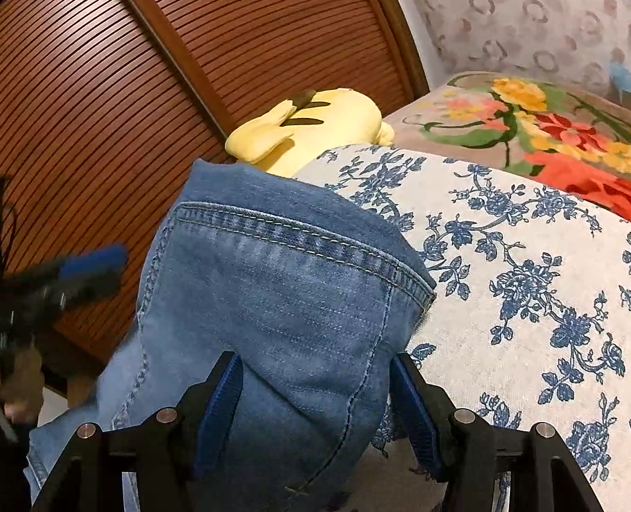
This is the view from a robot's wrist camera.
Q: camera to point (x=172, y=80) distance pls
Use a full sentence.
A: Point (x=172, y=80) sits 53.5 centimetres from the camera.
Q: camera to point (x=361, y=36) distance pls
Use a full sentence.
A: Point (x=361, y=36) sits 74.7 centimetres from the camera.
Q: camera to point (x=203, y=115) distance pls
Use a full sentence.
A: Point (x=203, y=115) sits 61.4 centimetres from the camera.
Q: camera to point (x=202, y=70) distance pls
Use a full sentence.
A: Point (x=202, y=70) sits 53.9 centimetres from the camera.
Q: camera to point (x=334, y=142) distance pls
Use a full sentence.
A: Point (x=334, y=142) sits 53.3 centimetres from the camera.
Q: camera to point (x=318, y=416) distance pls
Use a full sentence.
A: Point (x=318, y=416) sits 10.4 centimetres from the camera.
